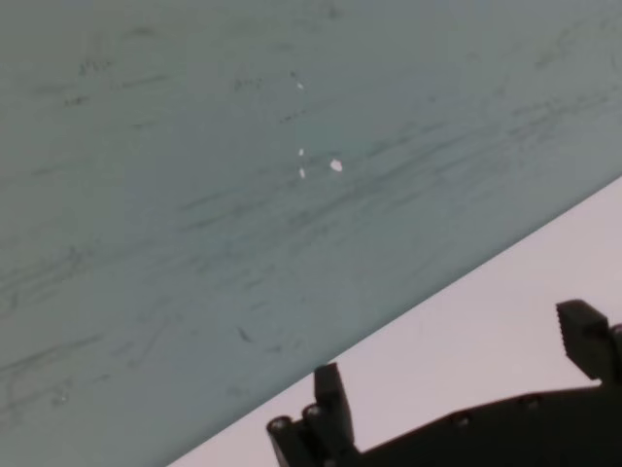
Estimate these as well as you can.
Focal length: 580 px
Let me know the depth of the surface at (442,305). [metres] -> The surface at (442,305) sits 0.429m from the camera.
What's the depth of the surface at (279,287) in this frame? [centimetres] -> The camera sees the surface at (279,287) at a depth of 39.0cm.
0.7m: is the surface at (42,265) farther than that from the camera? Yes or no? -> no
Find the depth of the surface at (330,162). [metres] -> From where the picture was taken, the surface at (330,162) is about 0.399m away.
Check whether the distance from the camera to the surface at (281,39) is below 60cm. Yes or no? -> yes
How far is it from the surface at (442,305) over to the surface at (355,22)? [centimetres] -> The straight-line distance between the surface at (442,305) and the surface at (355,22) is 20.8cm.
